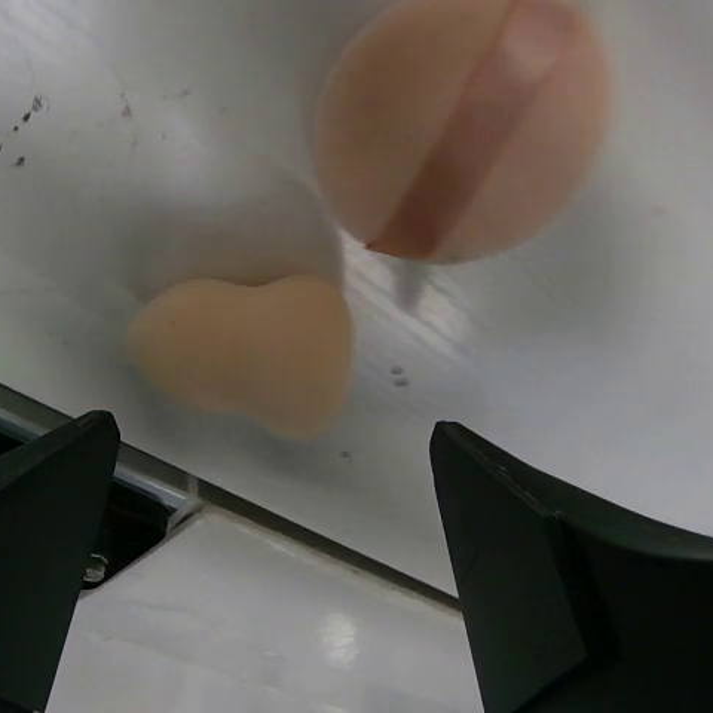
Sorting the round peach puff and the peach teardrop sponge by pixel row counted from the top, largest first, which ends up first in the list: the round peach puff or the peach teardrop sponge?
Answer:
the peach teardrop sponge
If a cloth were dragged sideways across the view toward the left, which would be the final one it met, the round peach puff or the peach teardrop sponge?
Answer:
the peach teardrop sponge
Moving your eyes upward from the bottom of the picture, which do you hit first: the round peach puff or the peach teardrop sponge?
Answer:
the peach teardrop sponge
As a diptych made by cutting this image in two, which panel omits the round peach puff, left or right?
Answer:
left
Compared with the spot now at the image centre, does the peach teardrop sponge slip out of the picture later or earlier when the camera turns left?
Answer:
later
